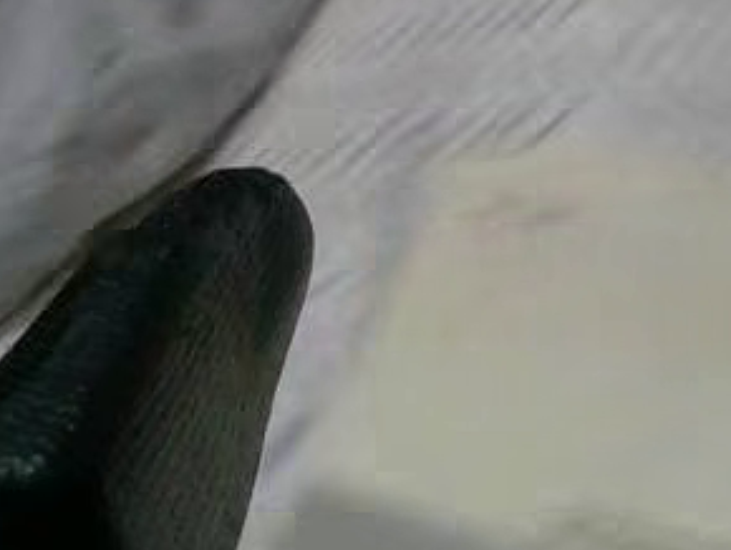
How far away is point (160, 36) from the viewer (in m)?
0.522

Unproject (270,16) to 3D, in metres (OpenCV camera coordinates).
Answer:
(-0.048, -0.131, 0.523)

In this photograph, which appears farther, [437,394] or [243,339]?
[437,394]

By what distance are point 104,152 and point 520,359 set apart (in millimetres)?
221

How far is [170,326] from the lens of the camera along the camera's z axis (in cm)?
7.4

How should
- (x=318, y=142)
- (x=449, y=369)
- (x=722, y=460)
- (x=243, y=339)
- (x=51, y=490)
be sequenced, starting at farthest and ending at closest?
1. (x=318, y=142)
2. (x=449, y=369)
3. (x=722, y=460)
4. (x=243, y=339)
5. (x=51, y=490)

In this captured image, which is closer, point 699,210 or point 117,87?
point 699,210

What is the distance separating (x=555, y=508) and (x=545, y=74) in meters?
0.192

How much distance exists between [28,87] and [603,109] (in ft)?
1.079

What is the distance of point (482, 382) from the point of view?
0.358 meters

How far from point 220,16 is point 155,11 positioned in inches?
1.44

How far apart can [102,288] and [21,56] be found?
56.9 centimetres

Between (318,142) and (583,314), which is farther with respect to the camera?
(318,142)

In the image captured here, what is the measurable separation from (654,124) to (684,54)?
37mm

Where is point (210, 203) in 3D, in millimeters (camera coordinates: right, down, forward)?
(-13, -6, 93)

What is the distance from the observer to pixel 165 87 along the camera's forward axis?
49.4cm

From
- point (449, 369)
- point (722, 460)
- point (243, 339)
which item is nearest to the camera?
point (243, 339)

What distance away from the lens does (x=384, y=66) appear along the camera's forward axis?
488 mm

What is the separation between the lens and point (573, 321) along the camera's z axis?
353 millimetres

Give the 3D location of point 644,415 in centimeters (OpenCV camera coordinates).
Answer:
(8.8, 4.4, 32.0)

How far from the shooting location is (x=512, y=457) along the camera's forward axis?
0.336m

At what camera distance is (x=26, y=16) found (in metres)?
0.631

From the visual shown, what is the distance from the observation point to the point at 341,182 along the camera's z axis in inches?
17.89
